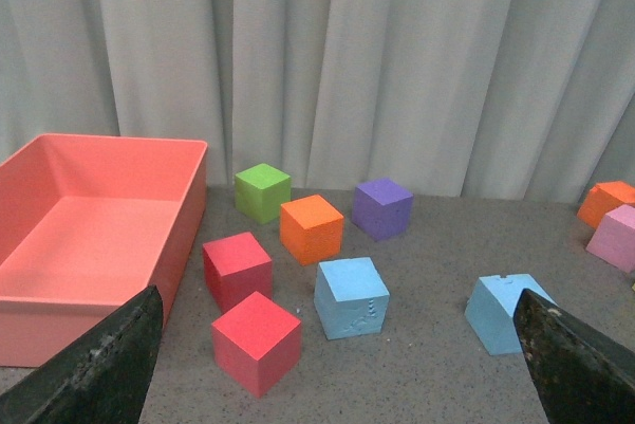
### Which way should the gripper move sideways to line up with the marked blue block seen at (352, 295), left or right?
right

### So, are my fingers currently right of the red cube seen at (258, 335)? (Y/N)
Y

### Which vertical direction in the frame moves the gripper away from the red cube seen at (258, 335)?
up

